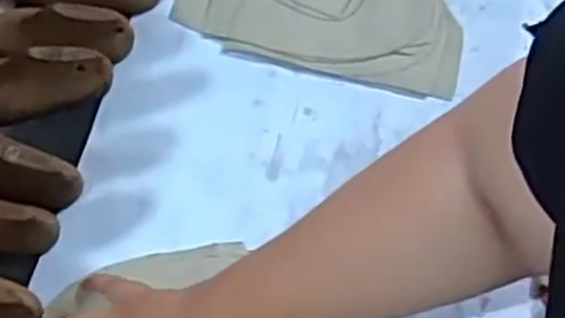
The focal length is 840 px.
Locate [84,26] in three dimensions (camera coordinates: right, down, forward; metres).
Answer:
(-0.168, -0.112, 0.728)

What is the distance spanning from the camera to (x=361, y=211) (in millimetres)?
497

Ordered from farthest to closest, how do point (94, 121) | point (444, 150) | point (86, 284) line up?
point (94, 121), point (86, 284), point (444, 150)

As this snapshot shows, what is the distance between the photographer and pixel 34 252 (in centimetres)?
67.6

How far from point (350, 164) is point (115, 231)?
0.202m

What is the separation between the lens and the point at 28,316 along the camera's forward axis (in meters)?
0.642

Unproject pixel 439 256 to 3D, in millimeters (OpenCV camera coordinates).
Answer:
(92, 57, 487)

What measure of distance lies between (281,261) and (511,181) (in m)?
0.156

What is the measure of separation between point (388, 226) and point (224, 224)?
9.18 inches

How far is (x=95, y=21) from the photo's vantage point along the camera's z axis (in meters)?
0.728

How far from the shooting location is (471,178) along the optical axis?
46.2 centimetres

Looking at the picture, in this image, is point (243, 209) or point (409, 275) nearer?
point (409, 275)

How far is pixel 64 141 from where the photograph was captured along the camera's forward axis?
726 mm

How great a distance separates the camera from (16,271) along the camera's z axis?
2.240 ft

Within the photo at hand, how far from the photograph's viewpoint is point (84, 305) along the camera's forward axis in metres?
0.644

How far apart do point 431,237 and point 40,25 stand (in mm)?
412

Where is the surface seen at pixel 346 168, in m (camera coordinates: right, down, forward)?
(0.054, 0.008, 0.701)

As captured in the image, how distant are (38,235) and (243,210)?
16.4 cm

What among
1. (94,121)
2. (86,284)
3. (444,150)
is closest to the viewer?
(444,150)

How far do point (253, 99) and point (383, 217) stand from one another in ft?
0.891

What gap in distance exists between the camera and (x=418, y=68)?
0.736 meters

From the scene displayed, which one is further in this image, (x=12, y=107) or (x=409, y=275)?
(x=12, y=107)

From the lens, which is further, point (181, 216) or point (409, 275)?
point (181, 216)
